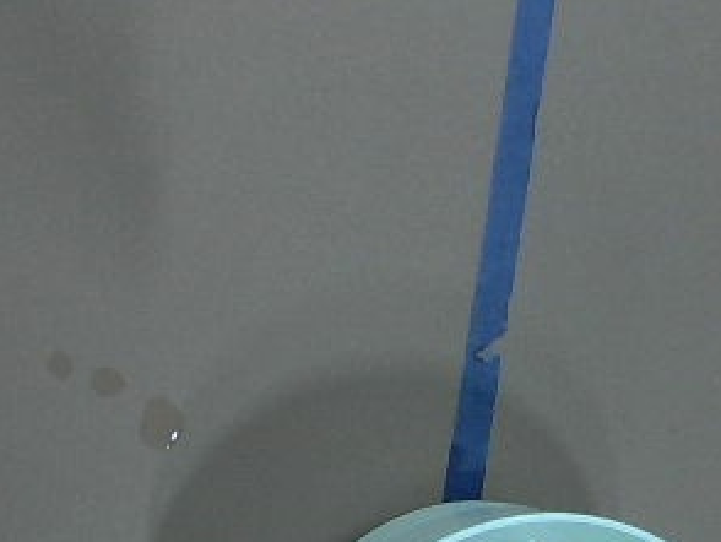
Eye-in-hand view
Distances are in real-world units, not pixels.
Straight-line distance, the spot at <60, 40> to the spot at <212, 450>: 4 in.
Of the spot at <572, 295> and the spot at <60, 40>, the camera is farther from the spot at <572, 295>.
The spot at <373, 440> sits 11 in from the camera.
